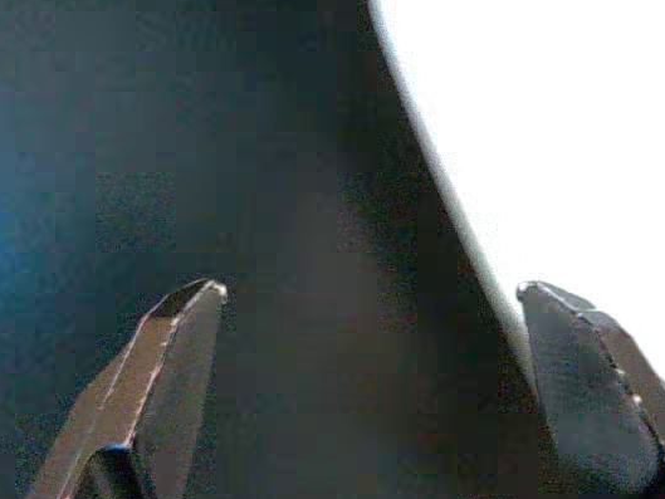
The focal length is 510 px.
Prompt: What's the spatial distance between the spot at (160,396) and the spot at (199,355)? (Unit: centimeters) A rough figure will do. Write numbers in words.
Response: Two centimetres.

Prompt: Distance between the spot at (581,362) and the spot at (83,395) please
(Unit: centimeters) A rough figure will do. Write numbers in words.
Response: Eight centimetres.

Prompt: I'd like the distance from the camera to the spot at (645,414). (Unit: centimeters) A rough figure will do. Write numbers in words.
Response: Seven centimetres.

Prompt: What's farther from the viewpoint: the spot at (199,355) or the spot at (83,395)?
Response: The spot at (199,355).

